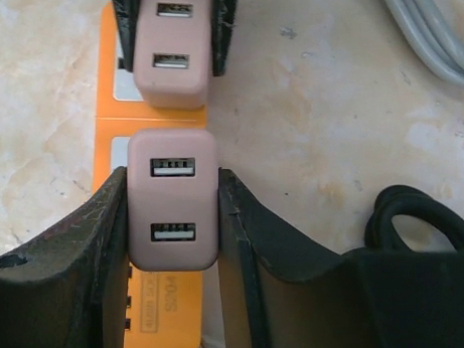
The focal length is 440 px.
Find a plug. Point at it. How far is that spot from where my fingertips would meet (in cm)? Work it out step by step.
Where the fingertips would meet: pixel (178, 180), depth ~ 14.9 cm
Plug: pixel (173, 225), depth ~ 12.1 cm
Ahead = object depth - fingertip depth = 12.1 - 14.9 = -2.8 cm
Right of the fingertips ~ -0.1 cm
Down from the fingertips ~ 0.9 cm
Straight-line distance = sqrt(ahead**2 + right**2 + down**2) = sqrt((-2.8)**2 + (-0.1)**2 + 0.9**2) = 2.9 cm
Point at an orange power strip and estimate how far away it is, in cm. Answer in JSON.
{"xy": [164, 293], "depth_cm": 18.3}
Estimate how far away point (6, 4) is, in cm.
22.8
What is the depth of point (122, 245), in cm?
11.4
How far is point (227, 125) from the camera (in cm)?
22.2
